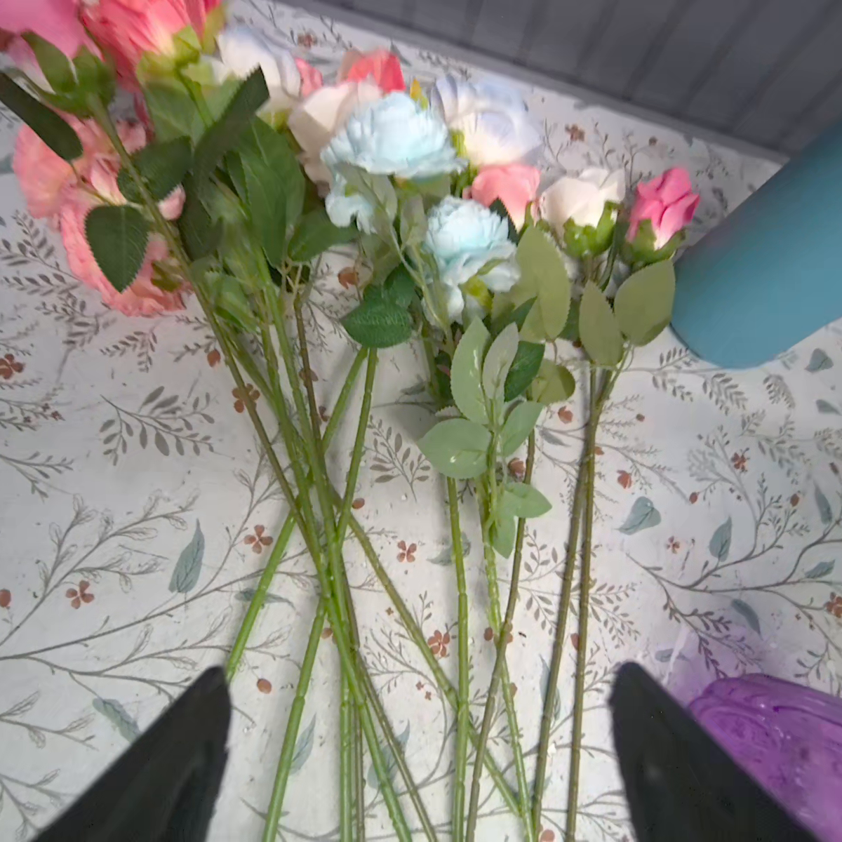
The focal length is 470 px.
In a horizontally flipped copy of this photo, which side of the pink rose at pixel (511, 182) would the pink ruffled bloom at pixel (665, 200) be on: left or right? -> Left
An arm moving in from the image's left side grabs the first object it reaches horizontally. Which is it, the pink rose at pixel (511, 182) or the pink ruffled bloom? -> The pink rose
